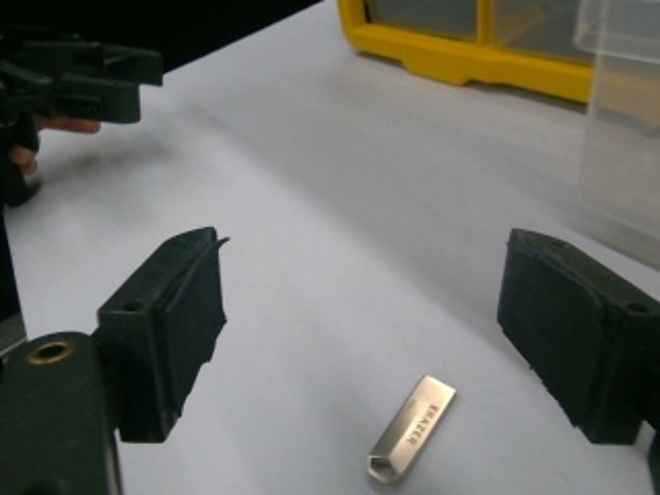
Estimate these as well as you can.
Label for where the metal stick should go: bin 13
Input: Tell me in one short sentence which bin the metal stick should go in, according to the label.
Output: The metal stick should go in bin 13.
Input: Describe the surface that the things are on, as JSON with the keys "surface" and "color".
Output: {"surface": "flat tabletop", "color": "white"}
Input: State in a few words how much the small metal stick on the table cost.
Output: Can't tell from the photo.
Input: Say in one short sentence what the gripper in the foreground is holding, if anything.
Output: The gripper isn't holding anything; its jaws are open and empty.
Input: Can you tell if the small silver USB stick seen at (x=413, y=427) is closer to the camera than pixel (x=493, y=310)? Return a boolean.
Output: True
